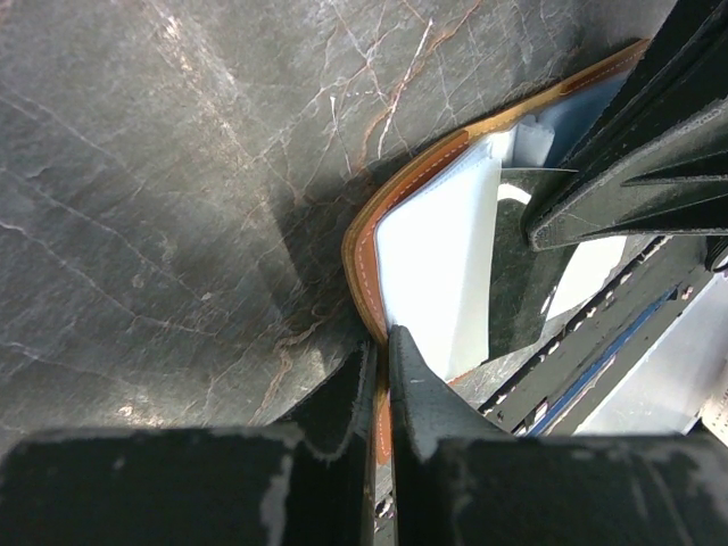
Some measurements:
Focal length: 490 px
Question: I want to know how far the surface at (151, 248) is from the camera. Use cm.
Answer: 10.1 centimeters.

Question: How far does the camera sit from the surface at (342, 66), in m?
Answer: 0.108 meters.

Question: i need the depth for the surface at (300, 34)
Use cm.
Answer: 10.0 centimeters.

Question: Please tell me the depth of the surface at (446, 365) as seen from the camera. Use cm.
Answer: 17.8 centimeters.

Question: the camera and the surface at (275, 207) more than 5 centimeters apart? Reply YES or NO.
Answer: YES.

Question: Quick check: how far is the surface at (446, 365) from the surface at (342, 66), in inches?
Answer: 4.4 inches.

